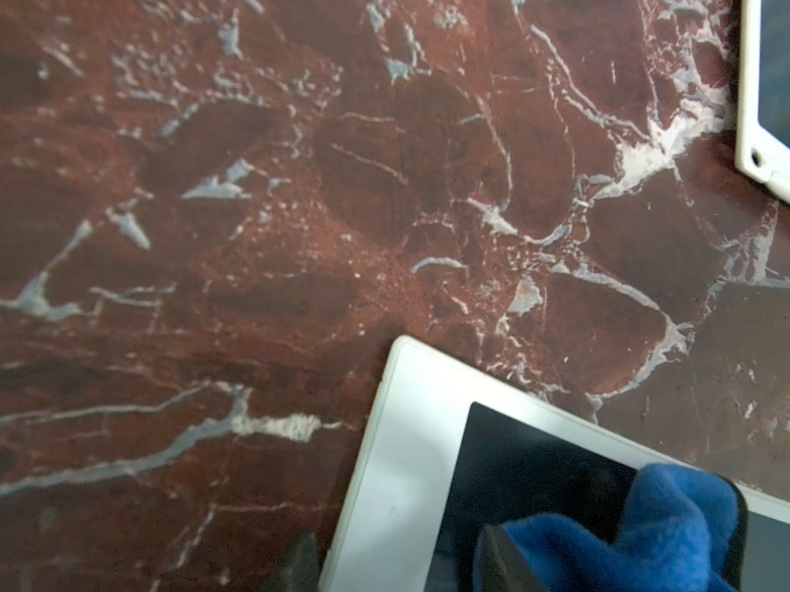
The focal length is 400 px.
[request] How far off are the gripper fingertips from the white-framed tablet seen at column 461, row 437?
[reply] 1.2 inches.
